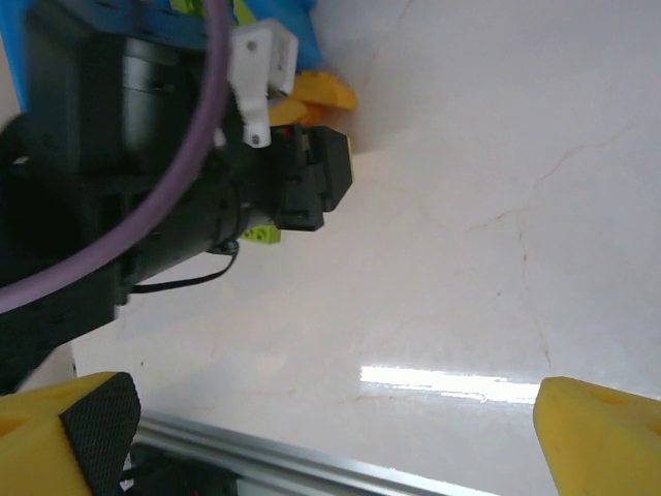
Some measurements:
The off-center distance of the lime green lego located at (x=266, y=235) from the gripper centerline is 0.064 meters left.
The axial distance from the jaws to the lime green lego located at (x=266, y=235) is 0.287 meters.
